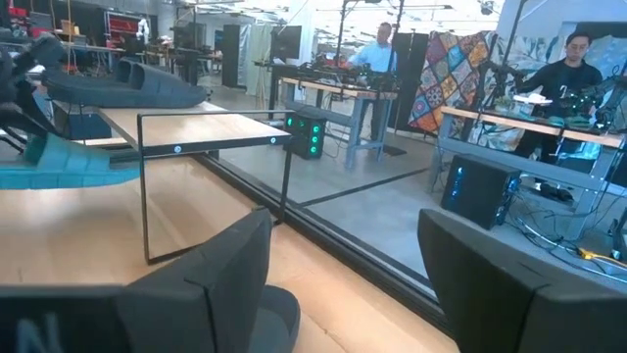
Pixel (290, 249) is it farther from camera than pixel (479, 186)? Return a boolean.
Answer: False
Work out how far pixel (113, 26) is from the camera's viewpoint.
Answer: Approx. 3.54 m.
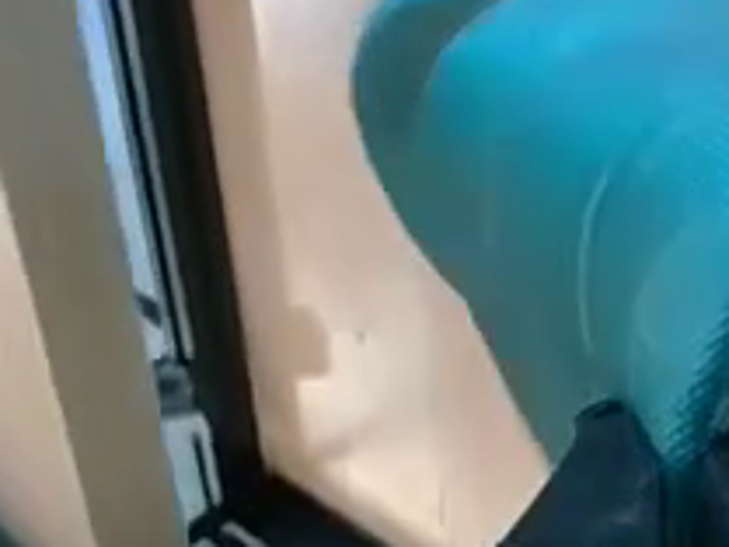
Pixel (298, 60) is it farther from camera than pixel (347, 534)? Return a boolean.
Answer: False
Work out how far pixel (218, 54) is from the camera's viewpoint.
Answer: Approx. 0.35 m.
